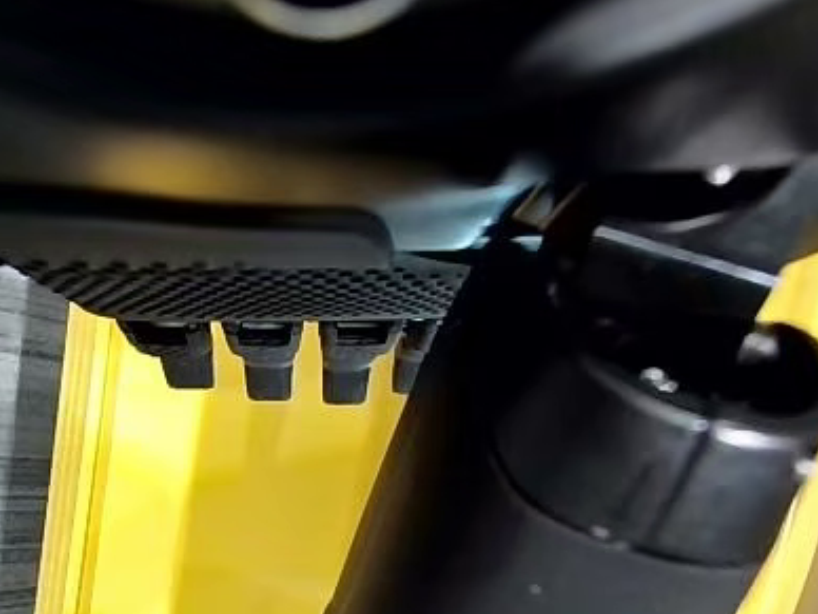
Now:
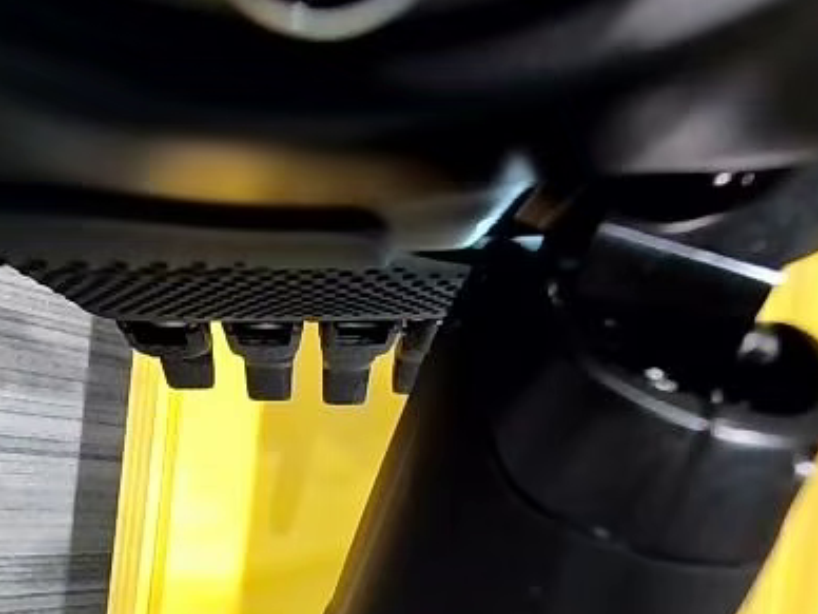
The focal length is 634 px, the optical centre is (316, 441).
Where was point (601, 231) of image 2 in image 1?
on the gripper
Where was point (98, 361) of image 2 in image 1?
hidden
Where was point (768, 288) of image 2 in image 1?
on the gripper
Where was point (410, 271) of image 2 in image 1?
on the gripper
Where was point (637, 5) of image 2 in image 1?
on the gripper
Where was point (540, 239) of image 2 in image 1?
on the gripper
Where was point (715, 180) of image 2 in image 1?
on the gripper
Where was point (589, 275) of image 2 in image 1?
on the gripper
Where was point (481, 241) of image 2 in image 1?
on the gripper
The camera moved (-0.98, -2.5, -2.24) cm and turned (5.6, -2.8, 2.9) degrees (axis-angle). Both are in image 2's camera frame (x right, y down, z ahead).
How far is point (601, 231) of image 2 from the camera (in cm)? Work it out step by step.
Same point in image 1: it moves with the camera, so can't triangulate
Estimated depth ≈ 6.2 cm
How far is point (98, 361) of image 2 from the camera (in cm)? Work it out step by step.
Same point in image 1: hidden, so can't triangulate
Estimated depth ≈ 61.1 cm
